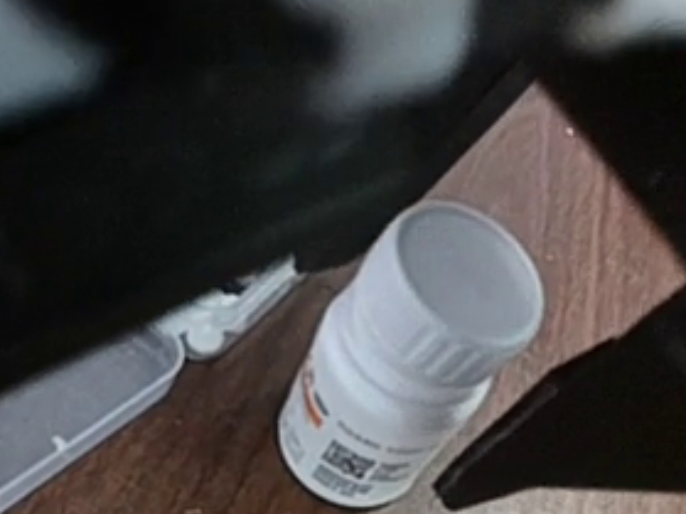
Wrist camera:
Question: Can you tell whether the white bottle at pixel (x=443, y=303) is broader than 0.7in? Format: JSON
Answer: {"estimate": true}

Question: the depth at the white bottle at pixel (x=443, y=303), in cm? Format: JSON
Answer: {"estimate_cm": 12.4}

